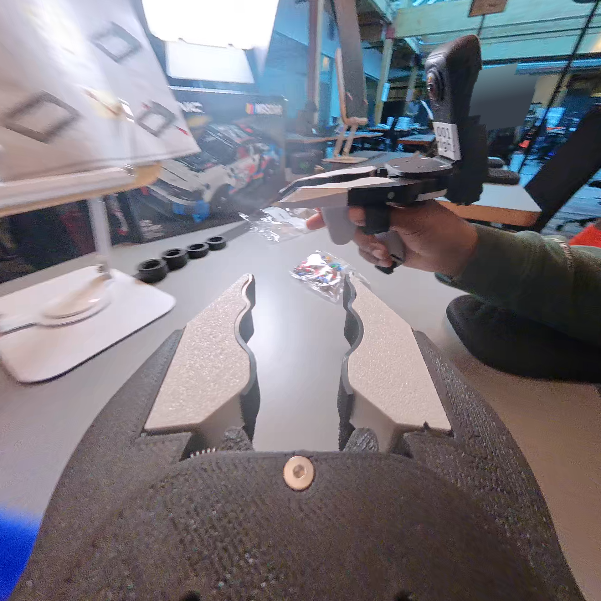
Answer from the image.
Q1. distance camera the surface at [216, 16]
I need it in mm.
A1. 483 millimeters

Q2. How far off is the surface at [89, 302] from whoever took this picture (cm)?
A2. 34.0 centimeters

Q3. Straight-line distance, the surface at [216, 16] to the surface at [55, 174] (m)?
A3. 0.487 meters

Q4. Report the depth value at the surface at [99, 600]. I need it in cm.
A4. 3.6 centimeters

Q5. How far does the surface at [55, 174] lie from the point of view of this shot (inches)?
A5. 9.8 inches

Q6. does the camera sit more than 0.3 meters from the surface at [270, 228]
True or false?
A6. true

